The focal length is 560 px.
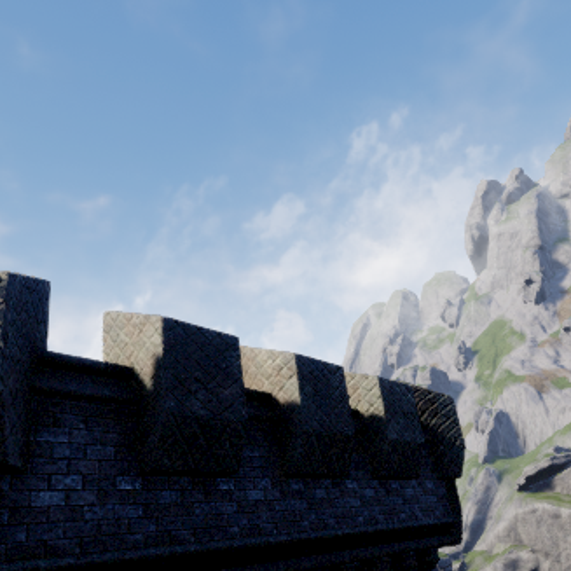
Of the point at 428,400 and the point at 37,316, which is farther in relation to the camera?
the point at 428,400

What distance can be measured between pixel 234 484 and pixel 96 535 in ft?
6.95

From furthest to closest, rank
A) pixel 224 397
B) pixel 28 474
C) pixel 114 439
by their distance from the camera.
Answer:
1. pixel 224 397
2. pixel 114 439
3. pixel 28 474

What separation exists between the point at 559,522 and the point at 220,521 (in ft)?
267

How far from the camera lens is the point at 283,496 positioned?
793 cm

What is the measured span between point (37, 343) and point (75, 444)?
1155 mm

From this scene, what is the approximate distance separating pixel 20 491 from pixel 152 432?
58.4 inches

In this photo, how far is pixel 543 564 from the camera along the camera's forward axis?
73963 millimetres

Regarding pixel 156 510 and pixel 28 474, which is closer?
pixel 28 474

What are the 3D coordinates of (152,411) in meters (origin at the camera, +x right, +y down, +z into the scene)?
(-1.53, 1.48, 6.34)

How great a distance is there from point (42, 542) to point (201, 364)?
2593mm

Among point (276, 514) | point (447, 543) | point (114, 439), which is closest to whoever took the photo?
point (114, 439)

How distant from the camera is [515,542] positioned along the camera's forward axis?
255 feet

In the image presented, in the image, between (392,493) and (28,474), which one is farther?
(392,493)

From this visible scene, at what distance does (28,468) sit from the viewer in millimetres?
5324

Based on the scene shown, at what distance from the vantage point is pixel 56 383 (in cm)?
583

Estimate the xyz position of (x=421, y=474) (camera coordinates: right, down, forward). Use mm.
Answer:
(2813, 3982, 11383)

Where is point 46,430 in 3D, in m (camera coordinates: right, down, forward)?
(-2.43, 1.50, 5.61)

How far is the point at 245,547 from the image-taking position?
22.8 feet

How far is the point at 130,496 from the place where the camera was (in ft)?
19.8

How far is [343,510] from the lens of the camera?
349 inches

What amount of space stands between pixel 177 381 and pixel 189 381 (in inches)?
7.5

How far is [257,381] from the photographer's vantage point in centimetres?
891
